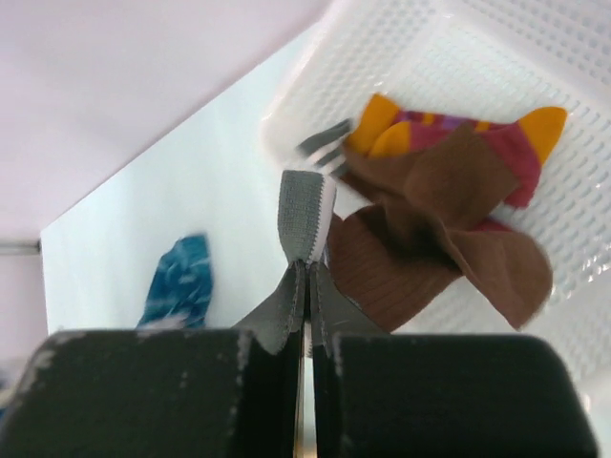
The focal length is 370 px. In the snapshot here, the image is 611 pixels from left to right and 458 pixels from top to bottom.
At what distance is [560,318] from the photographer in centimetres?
30.1

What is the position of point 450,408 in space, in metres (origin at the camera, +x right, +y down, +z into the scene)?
(0.014, 0.016, 0.036)

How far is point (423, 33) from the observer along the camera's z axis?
39.0cm

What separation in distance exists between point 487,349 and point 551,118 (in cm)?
33.3

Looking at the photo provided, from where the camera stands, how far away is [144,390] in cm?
3.7

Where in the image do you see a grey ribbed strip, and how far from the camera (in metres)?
(305, 215), 0.155 metres

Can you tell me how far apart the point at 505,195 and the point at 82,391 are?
347 millimetres

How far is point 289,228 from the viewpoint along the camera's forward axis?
0.155 metres

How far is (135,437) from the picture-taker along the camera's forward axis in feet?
0.116

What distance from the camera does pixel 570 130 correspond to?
0.315m

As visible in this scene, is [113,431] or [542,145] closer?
[113,431]

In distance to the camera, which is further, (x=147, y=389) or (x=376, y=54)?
(x=376, y=54)

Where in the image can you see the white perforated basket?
[410,47]

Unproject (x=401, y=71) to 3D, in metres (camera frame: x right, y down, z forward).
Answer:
(0.105, -0.177, 0.403)

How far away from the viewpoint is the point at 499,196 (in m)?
0.323

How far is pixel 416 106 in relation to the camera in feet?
1.289

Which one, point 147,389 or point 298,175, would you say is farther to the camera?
point 298,175

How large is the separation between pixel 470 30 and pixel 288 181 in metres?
0.326

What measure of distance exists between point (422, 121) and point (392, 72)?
0.072 m
